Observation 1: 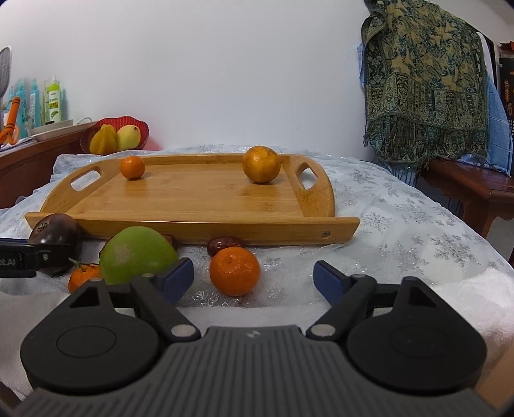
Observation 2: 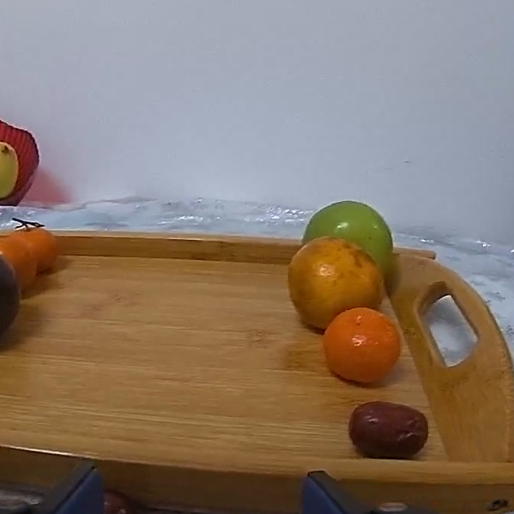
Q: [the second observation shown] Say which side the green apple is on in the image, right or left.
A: right
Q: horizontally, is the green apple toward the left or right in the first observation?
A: left
